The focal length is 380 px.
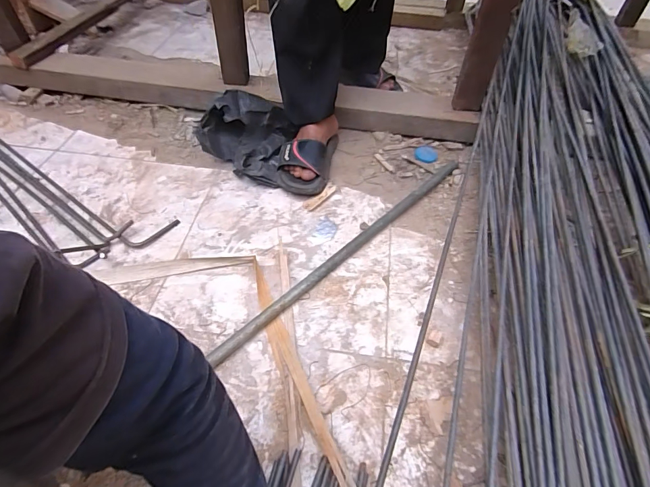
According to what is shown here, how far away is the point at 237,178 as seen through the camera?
0.860 m

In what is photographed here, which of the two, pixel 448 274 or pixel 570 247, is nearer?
pixel 570 247

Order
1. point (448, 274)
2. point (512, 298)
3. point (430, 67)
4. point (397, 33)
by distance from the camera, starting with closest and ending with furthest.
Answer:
point (512, 298) → point (448, 274) → point (430, 67) → point (397, 33)

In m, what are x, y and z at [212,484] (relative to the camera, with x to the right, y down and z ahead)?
(-0.086, 0.185, 0.290)

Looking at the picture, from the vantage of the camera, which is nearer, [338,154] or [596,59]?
[338,154]

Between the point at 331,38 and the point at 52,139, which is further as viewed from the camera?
the point at 52,139

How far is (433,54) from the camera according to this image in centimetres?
130.5

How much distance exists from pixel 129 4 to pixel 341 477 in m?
1.805

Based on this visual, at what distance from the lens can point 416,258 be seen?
731 mm

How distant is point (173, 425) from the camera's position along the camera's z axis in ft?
0.909

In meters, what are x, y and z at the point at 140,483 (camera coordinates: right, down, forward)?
(-0.235, 0.306, 0.483)

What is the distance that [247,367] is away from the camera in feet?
1.919

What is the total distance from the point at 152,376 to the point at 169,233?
546mm

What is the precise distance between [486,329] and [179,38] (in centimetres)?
140.3

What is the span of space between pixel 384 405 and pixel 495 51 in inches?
30.73

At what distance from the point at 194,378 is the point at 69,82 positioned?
111.8 cm

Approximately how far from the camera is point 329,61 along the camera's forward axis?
2.675 feet

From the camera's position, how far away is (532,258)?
60.9 cm

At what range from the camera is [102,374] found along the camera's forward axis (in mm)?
207

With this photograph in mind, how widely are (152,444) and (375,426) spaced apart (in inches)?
13.46

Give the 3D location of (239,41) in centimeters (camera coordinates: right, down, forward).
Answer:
(-21.2, -50.0, 93.9)

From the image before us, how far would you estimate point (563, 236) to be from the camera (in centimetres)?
62.2

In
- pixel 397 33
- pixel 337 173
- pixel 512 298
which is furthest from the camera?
pixel 397 33
